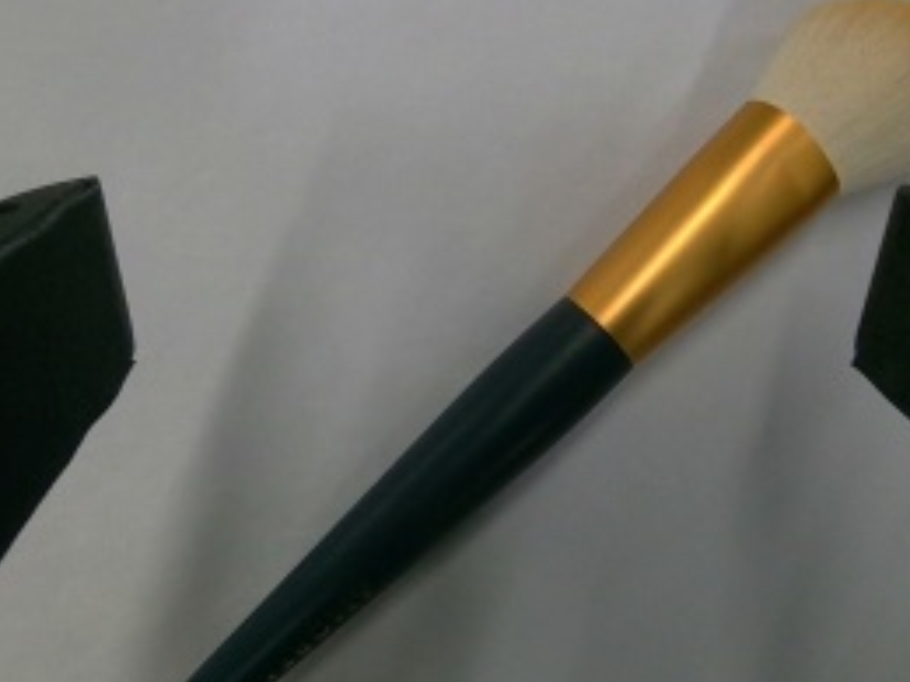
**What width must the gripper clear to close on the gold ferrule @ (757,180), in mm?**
approx. 18 millimetres

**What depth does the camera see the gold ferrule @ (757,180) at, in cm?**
approx. 12.3 centimetres

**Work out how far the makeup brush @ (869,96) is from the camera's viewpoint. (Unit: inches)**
approx. 4.8 inches

